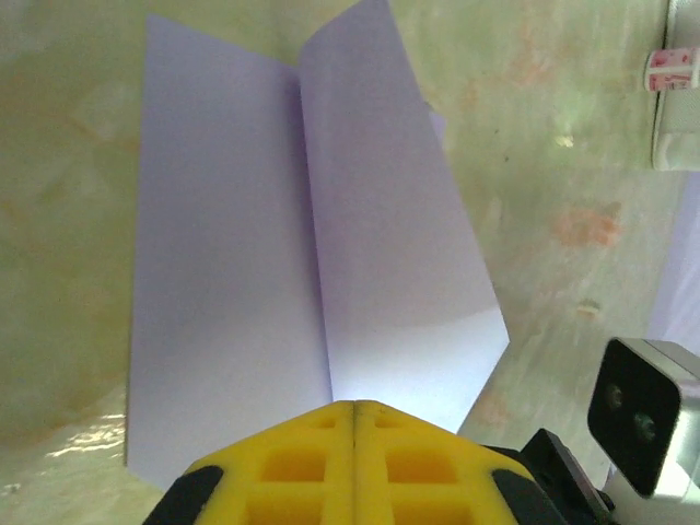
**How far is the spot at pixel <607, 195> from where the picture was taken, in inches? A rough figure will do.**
~13 inches

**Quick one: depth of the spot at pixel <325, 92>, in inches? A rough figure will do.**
~4 inches

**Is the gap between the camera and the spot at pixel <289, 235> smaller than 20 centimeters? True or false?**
true

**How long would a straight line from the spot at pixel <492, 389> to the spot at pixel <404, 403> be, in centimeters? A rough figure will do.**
~13 centimeters

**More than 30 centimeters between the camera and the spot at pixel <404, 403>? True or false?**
false

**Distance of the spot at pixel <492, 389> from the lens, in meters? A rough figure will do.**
~0.24 meters

